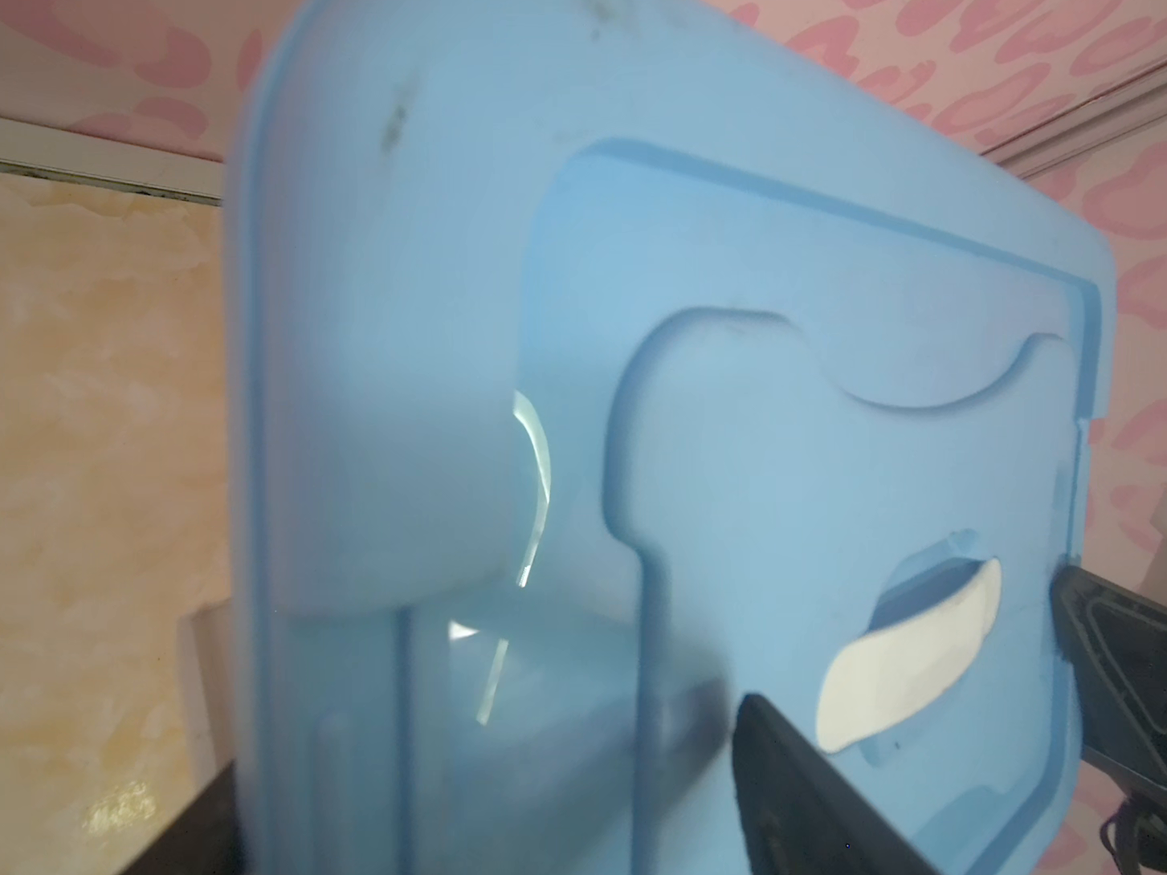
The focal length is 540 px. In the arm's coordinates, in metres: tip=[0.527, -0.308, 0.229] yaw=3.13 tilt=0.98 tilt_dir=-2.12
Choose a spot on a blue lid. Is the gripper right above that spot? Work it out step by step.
Blue lid: pixel (670, 349)
Where the gripper would land: (518, 728)
Gap right in the picture ~ -0.002 m
Gap up in the picture ~ 0.053 m
Picture right, in the arm's axes = (cos(yaw), sin(yaw)) = (cos(3.13), sin(3.13)) = (-1.000, 0.012)
Picture up, in the arm's axes = (-sin(yaw), cos(yaw)) = (-0.012, -1.000)
Move = gap right * picture right + gap up * picture up = -0.002 * (-1.000, 0.012) + 0.053 * (-0.012, -1.000) = (0.001, -0.053) m
Goal = tip + move = (0.527, -0.308) + (0.001, -0.053) = (0.528, -0.361) m
Distance to move = sqrt(0.001**2 + (-0.053)**2) = 0.053 m
Lined up (within 0.02 m)? 0.053 >= 0.02, so no
